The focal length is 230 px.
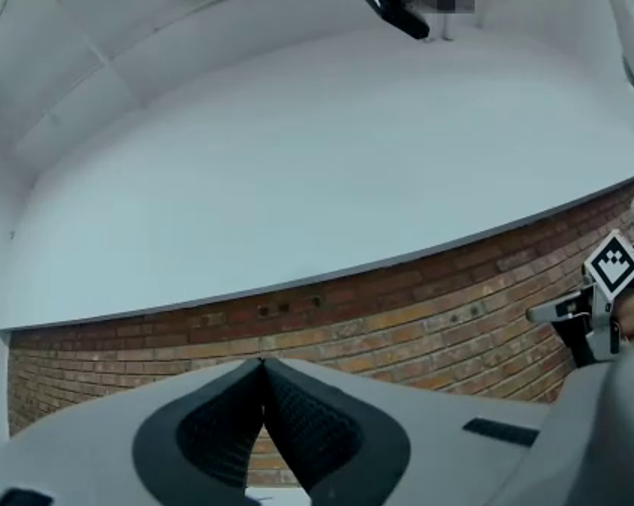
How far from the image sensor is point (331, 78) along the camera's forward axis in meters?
1.064

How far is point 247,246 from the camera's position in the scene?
719 millimetres

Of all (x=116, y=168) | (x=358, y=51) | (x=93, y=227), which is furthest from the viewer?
(x=358, y=51)

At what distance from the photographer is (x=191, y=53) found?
1.089m

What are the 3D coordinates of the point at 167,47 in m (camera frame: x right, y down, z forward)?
(-0.905, -1.417, 0.974)

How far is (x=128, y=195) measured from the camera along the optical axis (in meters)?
0.859

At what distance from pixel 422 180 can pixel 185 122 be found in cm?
123.2

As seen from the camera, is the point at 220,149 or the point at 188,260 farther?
the point at 220,149

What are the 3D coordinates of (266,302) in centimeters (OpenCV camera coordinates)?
(-17.5, 17.9, 78.8)

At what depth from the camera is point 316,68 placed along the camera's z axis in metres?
1.120

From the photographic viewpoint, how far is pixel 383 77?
1048 millimetres

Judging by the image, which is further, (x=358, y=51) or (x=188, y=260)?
(x=358, y=51)

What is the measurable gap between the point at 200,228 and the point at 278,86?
0.923 metres

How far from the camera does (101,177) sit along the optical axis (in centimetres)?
94.5

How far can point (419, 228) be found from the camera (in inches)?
28.21

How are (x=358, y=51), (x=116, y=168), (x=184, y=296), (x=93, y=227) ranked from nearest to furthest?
(x=184, y=296)
(x=93, y=227)
(x=116, y=168)
(x=358, y=51)

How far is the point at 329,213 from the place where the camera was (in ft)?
2.457

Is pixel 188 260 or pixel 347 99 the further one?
pixel 347 99

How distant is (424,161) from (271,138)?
0.621 m

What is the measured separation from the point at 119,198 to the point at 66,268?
1.604 feet

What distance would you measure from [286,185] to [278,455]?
931 millimetres

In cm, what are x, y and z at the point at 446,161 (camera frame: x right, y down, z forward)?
(50.6, -33.8, 81.7)

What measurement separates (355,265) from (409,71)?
1180 mm
